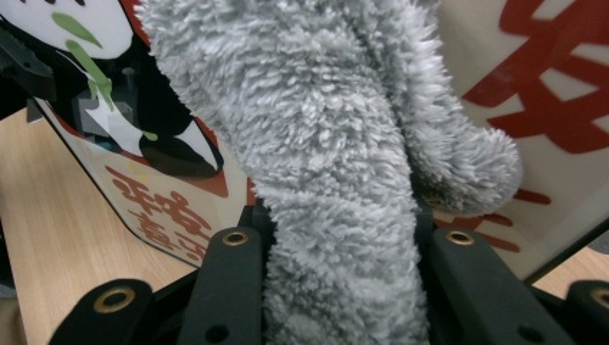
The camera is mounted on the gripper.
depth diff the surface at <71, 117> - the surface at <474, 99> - 11.6 cm
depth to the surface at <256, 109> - 6.8 cm
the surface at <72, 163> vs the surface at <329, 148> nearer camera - the surface at <329, 148>
